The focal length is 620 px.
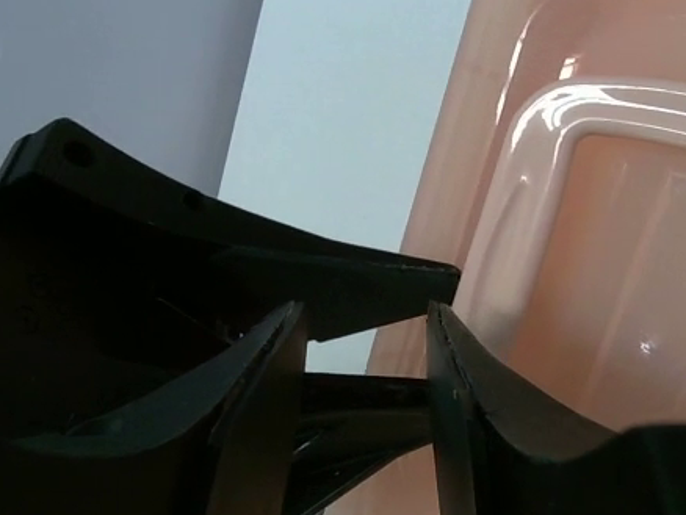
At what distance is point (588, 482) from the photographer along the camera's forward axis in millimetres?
41

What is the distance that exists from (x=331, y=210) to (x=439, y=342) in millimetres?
474

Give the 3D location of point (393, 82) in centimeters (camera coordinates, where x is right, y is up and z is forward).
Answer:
(4.4, 15.1, 52.3)

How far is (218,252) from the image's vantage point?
17.3cm

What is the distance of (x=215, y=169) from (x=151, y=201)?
0.64m

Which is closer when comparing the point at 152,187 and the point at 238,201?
the point at 152,187

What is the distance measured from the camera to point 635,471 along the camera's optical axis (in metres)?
0.03

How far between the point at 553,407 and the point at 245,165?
0.66 m

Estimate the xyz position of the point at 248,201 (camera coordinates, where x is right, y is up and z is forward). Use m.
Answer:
(-0.106, 0.064, 0.705)

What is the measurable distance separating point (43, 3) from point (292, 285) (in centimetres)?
57.1

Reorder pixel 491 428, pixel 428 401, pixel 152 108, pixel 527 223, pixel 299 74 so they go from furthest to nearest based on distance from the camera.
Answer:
pixel 152 108, pixel 299 74, pixel 527 223, pixel 428 401, pixel 491 428

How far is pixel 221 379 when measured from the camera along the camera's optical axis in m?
0.10

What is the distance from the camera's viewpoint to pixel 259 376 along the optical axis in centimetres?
10.0

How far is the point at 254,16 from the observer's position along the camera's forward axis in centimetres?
73.5

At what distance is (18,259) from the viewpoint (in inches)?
6.15

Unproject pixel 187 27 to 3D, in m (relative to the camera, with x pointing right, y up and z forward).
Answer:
(-0.174, 0.259, 0.698)

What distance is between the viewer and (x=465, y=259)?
7.78 inches

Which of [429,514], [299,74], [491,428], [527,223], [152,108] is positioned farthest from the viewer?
[152,108]

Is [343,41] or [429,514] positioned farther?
[343,41]

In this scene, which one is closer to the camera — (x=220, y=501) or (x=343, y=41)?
(x=220, y=501)

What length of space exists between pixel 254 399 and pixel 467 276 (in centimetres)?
10.1

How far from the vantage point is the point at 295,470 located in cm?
17.0

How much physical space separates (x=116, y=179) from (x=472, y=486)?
0.13 metres
